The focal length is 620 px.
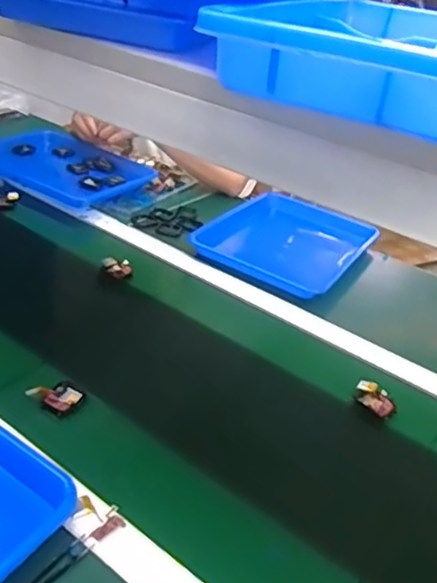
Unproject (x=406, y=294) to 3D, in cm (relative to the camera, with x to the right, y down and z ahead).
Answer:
(31.5, -0.2, 106.6)

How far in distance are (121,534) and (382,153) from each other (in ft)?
1.369

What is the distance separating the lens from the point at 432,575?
1.178 m

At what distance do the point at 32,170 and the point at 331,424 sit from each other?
76.8cm

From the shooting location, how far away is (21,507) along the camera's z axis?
0.553 meters

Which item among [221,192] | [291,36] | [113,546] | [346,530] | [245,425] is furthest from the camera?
[221,192]

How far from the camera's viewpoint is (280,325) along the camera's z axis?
935 mm

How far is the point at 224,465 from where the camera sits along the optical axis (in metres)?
0.875

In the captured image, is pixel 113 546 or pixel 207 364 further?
pixel 207 364

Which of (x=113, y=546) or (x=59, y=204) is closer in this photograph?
(x=113, y=546)

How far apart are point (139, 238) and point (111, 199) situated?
0.100 metres

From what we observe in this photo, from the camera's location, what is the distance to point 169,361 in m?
0.929

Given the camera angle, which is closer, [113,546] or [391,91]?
[391,91]

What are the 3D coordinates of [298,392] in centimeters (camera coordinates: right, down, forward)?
(10.0, 12.2, 81.9)

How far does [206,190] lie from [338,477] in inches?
25.11

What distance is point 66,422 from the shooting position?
0.675m

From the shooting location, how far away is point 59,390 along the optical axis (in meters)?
0.713

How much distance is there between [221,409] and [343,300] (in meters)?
0.313

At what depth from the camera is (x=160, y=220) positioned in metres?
1.080

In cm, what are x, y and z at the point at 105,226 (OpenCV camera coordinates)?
(-19.7, -11.8, 106.5)

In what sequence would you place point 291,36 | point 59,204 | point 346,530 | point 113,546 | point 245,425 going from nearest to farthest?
point 291,36 < point 113,546 < point 346,530 < point 245,425 < point 59,204

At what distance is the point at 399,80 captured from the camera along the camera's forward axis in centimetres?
29.9

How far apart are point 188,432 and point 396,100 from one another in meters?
0.676
